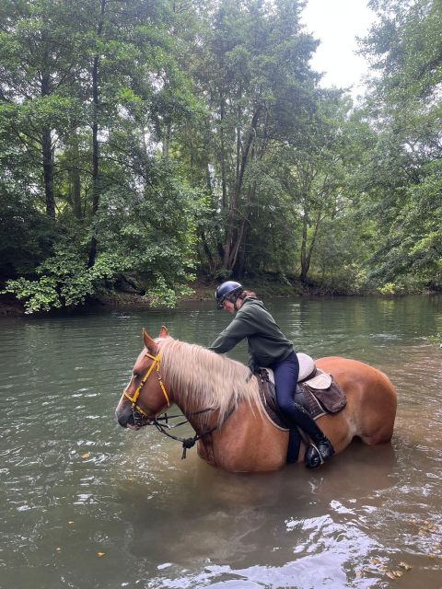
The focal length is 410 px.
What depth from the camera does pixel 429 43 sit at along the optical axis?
48.9ft

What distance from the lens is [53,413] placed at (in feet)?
22.7

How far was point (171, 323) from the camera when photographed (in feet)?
58.6

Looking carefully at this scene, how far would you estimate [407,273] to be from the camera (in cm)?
1664

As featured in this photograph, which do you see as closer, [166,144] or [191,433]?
[191,433]

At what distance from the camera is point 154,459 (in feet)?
17.6

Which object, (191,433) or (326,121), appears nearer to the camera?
(191,433)

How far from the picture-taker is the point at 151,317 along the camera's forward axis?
765 inches

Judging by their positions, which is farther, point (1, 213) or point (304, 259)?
point (304, 259)

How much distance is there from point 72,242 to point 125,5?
11.7 m

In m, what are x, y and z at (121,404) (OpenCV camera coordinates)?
(-1.09, 1.20, 4.42)

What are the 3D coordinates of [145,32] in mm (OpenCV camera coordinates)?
(-3499, -12214, 18906)

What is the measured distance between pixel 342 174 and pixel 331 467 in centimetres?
3488

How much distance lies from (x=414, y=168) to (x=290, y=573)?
1644cm

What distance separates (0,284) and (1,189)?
19.5 ft

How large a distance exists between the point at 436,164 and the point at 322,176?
2727cm

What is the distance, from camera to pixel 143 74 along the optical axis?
20.0 metres

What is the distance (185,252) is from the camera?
2236 centimetres

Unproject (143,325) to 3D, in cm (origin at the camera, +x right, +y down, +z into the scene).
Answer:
(-326, 129, 1700)

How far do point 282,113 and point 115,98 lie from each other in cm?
1700

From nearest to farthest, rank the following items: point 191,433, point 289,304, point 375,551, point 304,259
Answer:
point 375,551 → point 191,433 → point 289,304 → point 304,259

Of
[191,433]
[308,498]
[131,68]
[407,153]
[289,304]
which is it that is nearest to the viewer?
[308,498]

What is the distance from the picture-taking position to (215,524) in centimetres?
381
